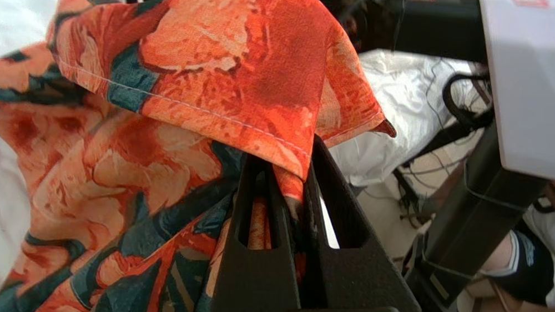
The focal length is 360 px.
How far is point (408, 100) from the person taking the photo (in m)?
1.161

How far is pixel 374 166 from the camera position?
1095 mm

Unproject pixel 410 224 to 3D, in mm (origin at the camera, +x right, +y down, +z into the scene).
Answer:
(654, 337, 1822)

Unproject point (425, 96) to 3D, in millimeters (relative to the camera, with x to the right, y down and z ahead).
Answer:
(491, -198, 1229)

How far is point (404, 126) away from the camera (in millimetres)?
1116

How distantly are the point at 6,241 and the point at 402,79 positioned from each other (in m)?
1.123

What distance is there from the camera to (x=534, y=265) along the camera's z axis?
49.12 inches

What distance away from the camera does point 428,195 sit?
71.98 inches

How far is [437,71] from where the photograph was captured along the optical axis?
132.1 cm

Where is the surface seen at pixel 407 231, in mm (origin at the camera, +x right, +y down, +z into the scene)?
(627, 365, 1784)

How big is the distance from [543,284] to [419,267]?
3.693 ft

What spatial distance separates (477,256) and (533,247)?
3.616 ft

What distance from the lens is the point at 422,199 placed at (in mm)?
1810

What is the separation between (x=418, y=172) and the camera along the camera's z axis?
1.875m

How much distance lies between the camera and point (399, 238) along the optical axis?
1.722 metres
